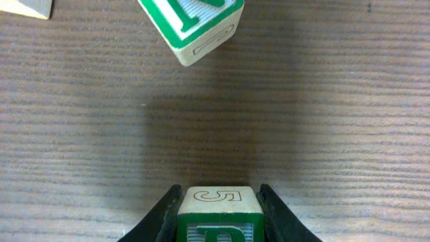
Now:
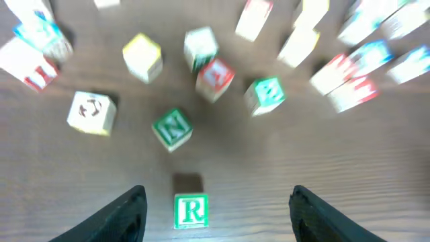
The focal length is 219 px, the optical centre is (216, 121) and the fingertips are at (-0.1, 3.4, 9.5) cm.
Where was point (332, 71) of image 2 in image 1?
out of view
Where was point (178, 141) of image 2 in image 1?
[203, 33]
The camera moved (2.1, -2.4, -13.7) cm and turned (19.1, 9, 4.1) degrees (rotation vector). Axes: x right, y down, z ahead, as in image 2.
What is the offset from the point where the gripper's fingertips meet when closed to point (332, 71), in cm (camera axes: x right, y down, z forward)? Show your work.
In image 1: out of view, so can't triangulate
Estimated depth ≈ 26.7 cm
Right of the camera ≈ 14.3 cm
Down from the camera ≈ -6.1 cm
From the fingertips = (right, down, depth) - fingertips = (14.3, -6.1, 26.7) - (-0.1, 3.4, 9.5) = (14.4, -9.5, 17.2) cm
Between the fingers? no
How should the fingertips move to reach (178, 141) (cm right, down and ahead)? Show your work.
In image 1: (203, 33)
Lens distortion: small
Without the rotation = (203, 33) rotated by (-19.1, -9, -4.1) degrees = (166, 112)
Parallax in y = 112 - 141 = -29 px
Pixels from centre = 112 - 121 = -9 px
Depth = (focal length * move down - pixels from centre * move ahead) / parallax = (219 * (-2.4) - (-9) * (-13.7)) / (-29) = (-525.6 - 123.3) / (-29) = -648.9 / (-29) = 22.4 cm
Right of the camera = (x - centre x) * depth / focal length = (178 - 216) * 22.4 / 219 = -3.9 cm
Down from the camera = (y - centre y) * depth / focal length = (141 - 121) * 22.4 / 219 = 2.0 cm
From the fingertips = (right, down, depth) - fingertips = (-3.9, 2.0, 22.4) - (-0.1, 3.4, 9.5) = (-3.8, -1.4, 12.9) cm
Between the fingers? no
